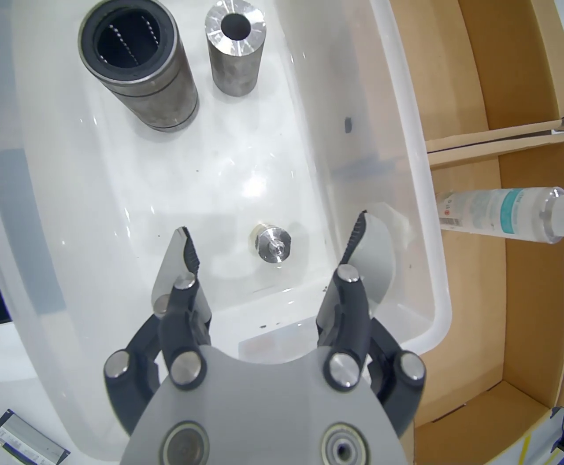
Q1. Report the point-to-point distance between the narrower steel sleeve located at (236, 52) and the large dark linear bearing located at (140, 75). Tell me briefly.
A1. It's about 2.4 inches.

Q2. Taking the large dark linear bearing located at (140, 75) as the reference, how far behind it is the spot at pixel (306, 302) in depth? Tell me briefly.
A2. It's 3.7 inches deeper.

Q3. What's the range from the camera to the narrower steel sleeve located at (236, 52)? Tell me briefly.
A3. About 5.1 inches.

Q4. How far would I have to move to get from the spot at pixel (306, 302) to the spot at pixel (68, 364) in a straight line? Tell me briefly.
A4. Looks like 8.5 inches.

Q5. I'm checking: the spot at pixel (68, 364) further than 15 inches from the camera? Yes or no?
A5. no

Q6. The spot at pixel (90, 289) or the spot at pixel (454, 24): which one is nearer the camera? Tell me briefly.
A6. The spot at pixel (90, 289) is the nearer one.

